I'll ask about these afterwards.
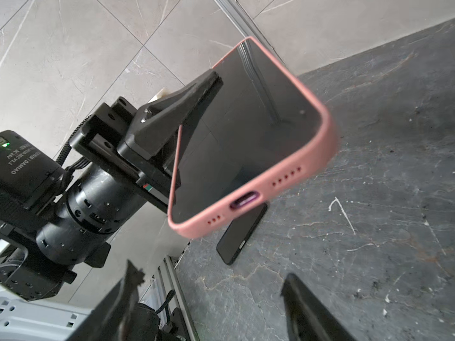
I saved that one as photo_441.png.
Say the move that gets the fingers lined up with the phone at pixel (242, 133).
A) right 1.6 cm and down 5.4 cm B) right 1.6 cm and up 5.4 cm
B
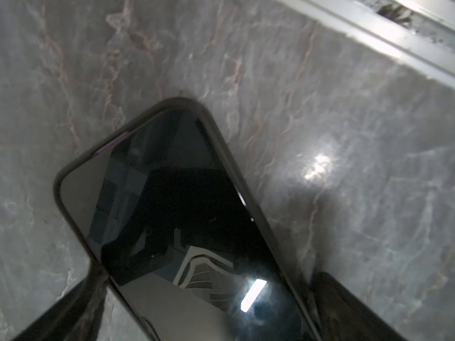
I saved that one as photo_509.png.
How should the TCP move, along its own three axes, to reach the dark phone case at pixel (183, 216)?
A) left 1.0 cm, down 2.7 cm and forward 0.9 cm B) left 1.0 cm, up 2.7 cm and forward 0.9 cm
B
